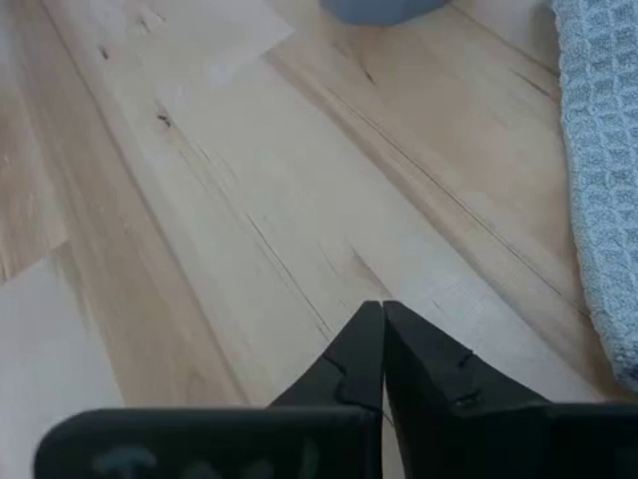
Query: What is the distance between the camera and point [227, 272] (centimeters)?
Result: It's 14.8 centimeters away.
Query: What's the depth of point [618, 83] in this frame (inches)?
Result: About 5.0 inches.
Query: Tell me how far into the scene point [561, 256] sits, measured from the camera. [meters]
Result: Its depth is about 0.118 meters.
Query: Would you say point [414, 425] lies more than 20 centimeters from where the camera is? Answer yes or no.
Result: no
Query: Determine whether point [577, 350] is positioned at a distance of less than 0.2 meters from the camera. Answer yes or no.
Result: yes
